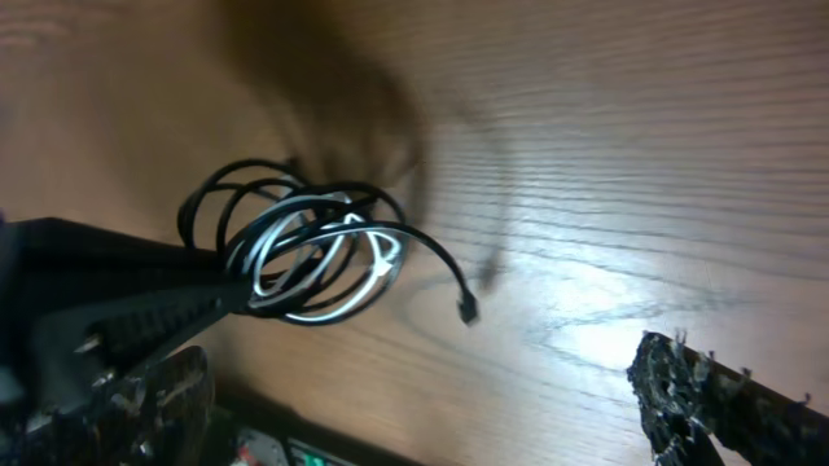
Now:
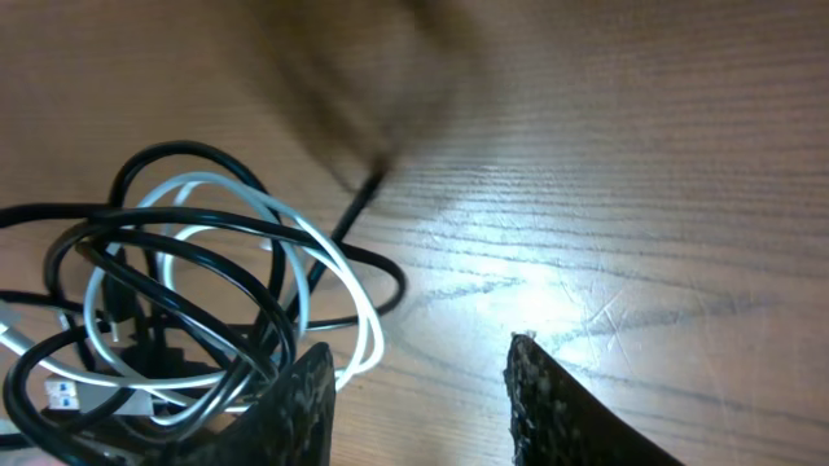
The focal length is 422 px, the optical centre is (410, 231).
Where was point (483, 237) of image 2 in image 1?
[473, 227]
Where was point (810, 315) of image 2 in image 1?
[795, 315]
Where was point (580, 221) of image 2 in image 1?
[561, 214]
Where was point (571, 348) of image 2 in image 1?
[559, 336]
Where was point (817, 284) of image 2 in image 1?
[802, 284]
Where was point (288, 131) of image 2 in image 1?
[304, 128]
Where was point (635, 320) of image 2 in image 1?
[618, 312]
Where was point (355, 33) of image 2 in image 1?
[354, 39]
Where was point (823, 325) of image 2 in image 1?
[810, 327]
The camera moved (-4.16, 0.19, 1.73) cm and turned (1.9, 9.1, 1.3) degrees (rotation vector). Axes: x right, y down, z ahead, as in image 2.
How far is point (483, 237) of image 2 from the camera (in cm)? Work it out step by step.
Same point in image 1: (473, 227)
Lens distortion: small
Without the rotation = (473, 227) rotated by (-1.9, -9.1, -1.3) degrees = (406, 240)
Shift in x = 406 − 483 = -77 px
Pixels from centre = 406 − 410 = -4 px
Depth = (focal length × move right − pixels from centre × move ahead) ÷ shift = (422 × (-4.16) − (-4) × 1.73) ÷ (-77) = (-1755.52 − (-6.92)) ÷ (-77) = -1748.6 ÷ (-77) = 22.7 cm
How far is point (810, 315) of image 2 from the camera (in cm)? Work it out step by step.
Same point in image 1: (795, 315)
Lens distortion: small
Without the rotation = (795, 315) rotated by (-1.9, -9.1, -1.3) degrees = (690, 312)
Shift in x = 690 − 810 = -120 px
Pixels from centre = 690 − 410 = 280 px
Depth = (focal length × move right − pixels from centre × move ahead) ÷ shift = (422 × (-4.16) − 280 × 1.73) ÷ (-120) = (-1755.52 − 484.4) ÷ (-120) = -2239.92 ÷ (-120) = 18.7 cm
